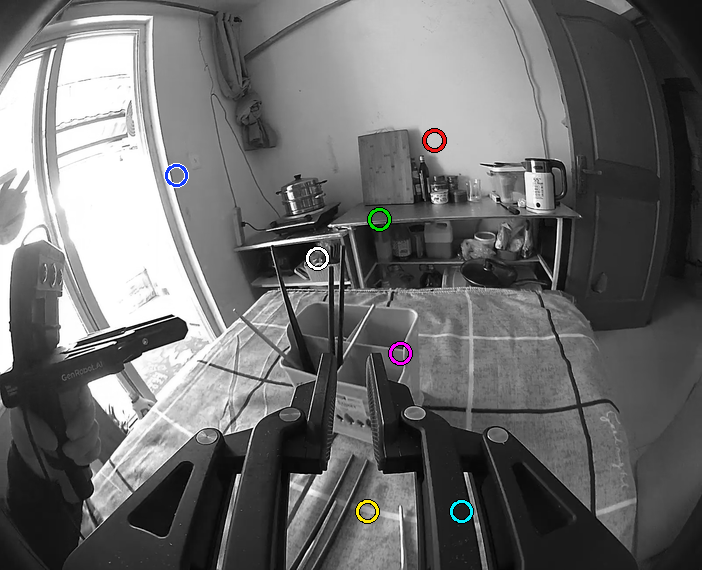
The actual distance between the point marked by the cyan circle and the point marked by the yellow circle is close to 24.9 centimetres.
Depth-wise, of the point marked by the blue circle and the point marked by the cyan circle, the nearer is the point marked by the cyan circle.
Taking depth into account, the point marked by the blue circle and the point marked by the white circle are 90.5 centimetres apart.
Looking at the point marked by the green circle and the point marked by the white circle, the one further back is the point marked by the white circle.
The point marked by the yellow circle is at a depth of 21.4 centimetres.
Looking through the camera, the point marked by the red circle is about 128.0 centimetres away.
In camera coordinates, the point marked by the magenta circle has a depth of 26.3 centimetres.
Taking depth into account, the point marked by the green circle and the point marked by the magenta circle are 102.7 centimetres apart.
